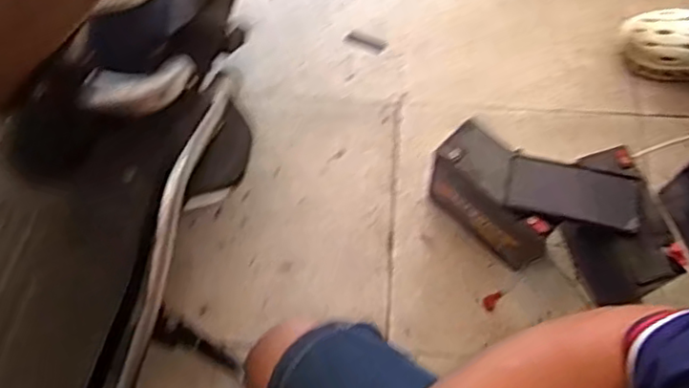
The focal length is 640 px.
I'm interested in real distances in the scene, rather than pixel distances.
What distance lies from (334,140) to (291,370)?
42.6 cm

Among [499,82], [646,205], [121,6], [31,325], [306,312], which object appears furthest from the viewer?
[499,82]

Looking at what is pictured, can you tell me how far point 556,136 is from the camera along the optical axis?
1018mm

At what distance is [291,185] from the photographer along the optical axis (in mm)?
998

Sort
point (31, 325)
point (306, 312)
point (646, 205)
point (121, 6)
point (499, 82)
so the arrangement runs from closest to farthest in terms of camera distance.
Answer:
1. point (121, 6)
2. point (31, 325)
3. point (646, 205)
4. point (306, 312)
5. point (499, 82)

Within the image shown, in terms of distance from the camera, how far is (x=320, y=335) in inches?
29.22

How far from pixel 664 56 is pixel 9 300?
98.1cm

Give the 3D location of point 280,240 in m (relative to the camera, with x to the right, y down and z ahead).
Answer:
(-0.097, 0.069, 0.983)

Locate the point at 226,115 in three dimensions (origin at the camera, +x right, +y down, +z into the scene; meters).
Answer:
(-0.155, -0.105, 0.843)

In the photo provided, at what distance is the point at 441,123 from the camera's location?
106.0 cm

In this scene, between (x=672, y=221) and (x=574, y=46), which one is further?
(x=574, y=46)

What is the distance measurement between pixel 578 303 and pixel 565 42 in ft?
1.530

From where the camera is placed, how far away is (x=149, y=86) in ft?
2.273

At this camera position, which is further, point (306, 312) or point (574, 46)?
point (574, 46)

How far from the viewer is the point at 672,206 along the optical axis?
94.8 centimetres

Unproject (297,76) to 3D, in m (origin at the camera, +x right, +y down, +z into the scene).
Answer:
(-0.079, -0.198, 1.068)

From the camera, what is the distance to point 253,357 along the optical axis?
76.8 centimetres

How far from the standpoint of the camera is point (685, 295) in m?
0.910

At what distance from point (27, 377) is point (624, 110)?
0.945m

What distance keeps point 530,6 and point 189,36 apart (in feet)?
2.031

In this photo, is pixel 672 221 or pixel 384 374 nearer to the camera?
pixel 384 374

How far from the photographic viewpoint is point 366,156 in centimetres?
102.5

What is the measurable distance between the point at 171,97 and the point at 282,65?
0.388 m
